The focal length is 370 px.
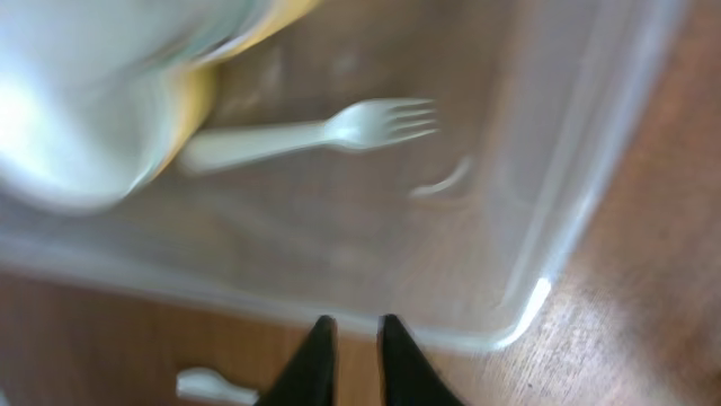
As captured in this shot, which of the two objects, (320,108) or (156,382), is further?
(156,382)

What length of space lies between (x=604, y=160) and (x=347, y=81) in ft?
0.480

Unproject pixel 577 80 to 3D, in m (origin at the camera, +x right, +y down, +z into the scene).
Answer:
(0.108, -0.062, 0.181)

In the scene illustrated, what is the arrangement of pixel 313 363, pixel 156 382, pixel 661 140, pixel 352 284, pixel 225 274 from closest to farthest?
pixel 313 363 < pixel 661 140 < pixel 352 284 < pixel 225 274 < pixel 156 382

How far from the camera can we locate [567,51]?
176 millimetres

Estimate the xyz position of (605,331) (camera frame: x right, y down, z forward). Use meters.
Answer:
(0.167, 0.087, 0.249)

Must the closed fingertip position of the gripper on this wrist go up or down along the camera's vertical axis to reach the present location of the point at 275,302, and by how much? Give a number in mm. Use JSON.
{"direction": "down", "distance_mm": 46}

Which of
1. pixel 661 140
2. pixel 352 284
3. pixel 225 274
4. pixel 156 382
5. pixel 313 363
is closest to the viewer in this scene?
pixel 313 363

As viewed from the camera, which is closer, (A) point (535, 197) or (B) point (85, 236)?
(A) point (535, 197)

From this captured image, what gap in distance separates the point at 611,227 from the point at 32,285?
0.488 metres

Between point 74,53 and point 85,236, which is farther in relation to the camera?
point 85,236

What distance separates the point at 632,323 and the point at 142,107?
33.5cm

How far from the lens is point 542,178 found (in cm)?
20.8

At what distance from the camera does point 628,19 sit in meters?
0.166

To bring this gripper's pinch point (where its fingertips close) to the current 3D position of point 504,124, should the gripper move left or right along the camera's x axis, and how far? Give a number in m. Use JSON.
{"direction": "right", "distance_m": 0.078}

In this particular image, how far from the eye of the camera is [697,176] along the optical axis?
7.55 inches

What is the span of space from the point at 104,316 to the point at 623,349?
0.442 m

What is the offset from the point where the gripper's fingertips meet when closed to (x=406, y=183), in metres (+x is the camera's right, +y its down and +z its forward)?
(0.028, -0.047, 0.130)

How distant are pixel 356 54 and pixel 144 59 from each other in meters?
0.118

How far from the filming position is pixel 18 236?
1.039 ft

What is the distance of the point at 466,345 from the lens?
0.279 m

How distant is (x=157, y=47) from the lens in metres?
0.202

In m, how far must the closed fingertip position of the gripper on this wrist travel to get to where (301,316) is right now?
0.215

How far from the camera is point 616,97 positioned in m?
0.181

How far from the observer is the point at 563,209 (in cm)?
21.4

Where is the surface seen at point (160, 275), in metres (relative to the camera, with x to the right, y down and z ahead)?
(-0.170, 0.060, 0.307)

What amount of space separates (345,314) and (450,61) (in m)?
0.197
